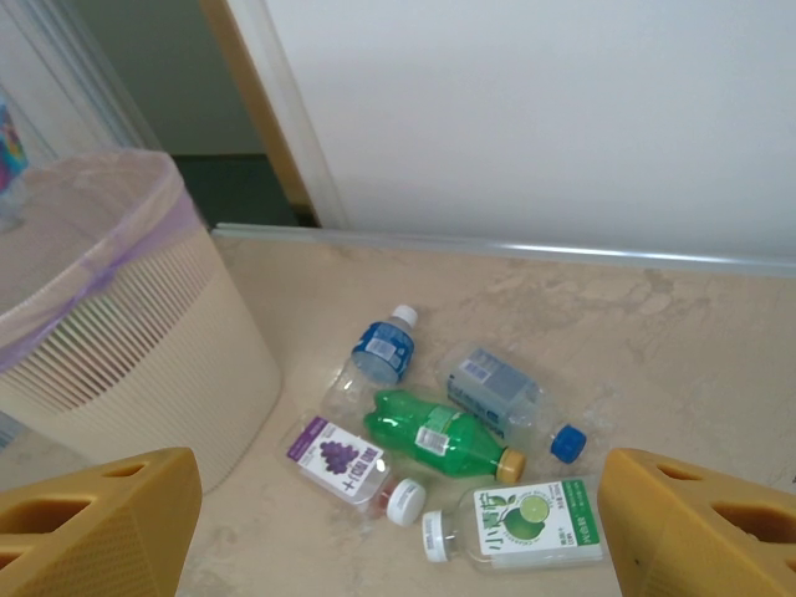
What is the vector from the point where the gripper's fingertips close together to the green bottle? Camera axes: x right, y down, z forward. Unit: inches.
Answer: 1.6, 3.8, 14.1
